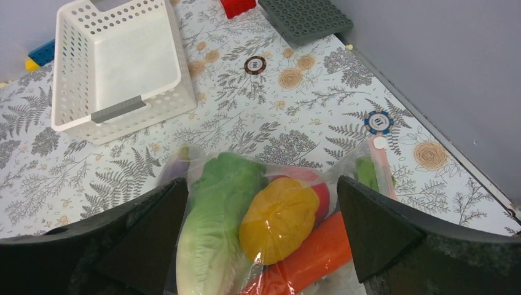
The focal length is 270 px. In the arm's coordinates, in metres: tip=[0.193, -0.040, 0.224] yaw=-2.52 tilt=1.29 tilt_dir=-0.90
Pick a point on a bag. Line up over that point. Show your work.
Bag: at (263, 242)
Where the gripper would land: (283, 215)
Offset right in the picture ≈ -0.020 m
Offset up in the picture ≈ -0.023 m
Picture right, in the arm's axes = (cos(yaw), sin(yaw)) = (cos(-2.52), sin(-2.52)) = (-0.813, -0.582)
Picture up, in the arm's axes = (-sin(yaw), cos(yaw)) = (0.582, -0.813)
Move = offset right × picture right + offset up × picture up = -0.020 × (-0.813, -0.582) + (-0.023) × (0.582, -0.813) = (0.003, 0.030) m
Goal = tip + move = (0.193, -0.040) + (0.003, 0.030) = (0.196, -0.010) m
Distance to move = √(0.003² + 0.030²) = 0.030 m
Lined up before moving (within 0.02 m)? 0.030 ≥ 0.02, so no
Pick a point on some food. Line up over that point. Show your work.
Food: at (212, 263)
Where the gripper would land: (283, 215)
Offset right in the picture ≈ -0.069 m
Offset up in the picture ≈ -0.041 m
Picture right, in the arm's axes = (cos(yaw), sin(yaw)) = (cos(-2.52), sin(-2.52)) = (-0.813, -0.582)
Picture up, in the arm's axes = (-sin(yaw), cos(yaw)) = (0.582, -0.813)
Move = offset right × picture right + offset up × picture up = -0.069 × (-0.813, -0.582) + (-0.041) × (0.582, -0.813) = (0.032, 0.073) m
Goal = tip + move = (0.193, -0.040) + (0.032, 0.073) = (0.225, 0.033) m
Distance to move = √(0.032² + 0.073²) = 0.080 m
Lined up before moving (within 0.02 m)? 0.080 ≥ 0.02, so no
